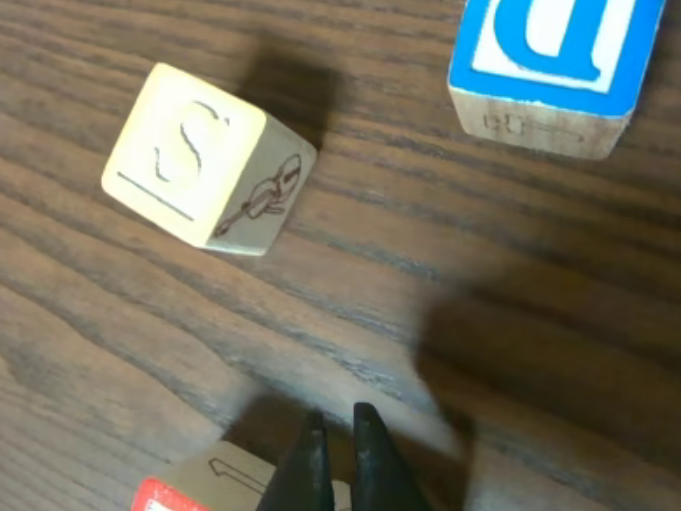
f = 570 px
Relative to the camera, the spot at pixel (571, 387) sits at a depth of 11.6 cm.
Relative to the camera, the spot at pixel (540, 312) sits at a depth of 11.9 cm.
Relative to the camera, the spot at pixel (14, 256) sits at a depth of 16.2 cm.
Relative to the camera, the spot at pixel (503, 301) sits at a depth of 12.1 cm.
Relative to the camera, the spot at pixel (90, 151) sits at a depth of 15.7 cm.
